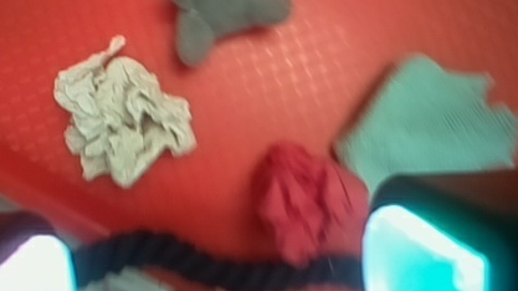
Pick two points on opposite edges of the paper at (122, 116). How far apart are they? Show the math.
Actual size ≈ 6.1 cm
Endpoints: (88, 59), (151, 166)
Apparent size = √((151 - 88)² + (166 - 59)²) = 124 px
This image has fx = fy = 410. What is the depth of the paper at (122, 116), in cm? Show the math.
Distance = focal length × actual size / apparent size = 410 × 6.1 / 124 = 20.2 cm
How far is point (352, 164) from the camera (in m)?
0.20
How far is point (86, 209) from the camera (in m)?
0.20
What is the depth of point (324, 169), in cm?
18.4
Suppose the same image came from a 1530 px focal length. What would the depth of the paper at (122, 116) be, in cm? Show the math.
Distance = focal length × actual size / apparent size = 1530 × 6.1 / 124 = 75.3 cm
